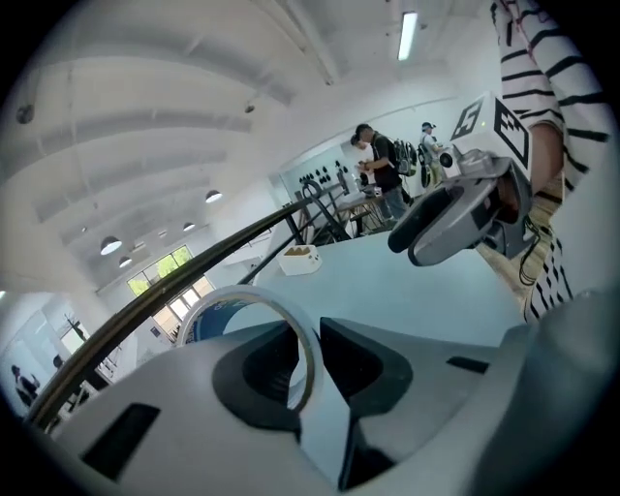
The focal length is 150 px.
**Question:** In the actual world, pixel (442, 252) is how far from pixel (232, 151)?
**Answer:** About 19.2 ft.

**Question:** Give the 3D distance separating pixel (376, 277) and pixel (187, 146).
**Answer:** About 15.7 ft.

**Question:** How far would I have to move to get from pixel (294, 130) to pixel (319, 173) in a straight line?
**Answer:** About 6.8 ft.

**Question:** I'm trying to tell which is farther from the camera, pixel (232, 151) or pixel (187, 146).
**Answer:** Pixel (232, 151).

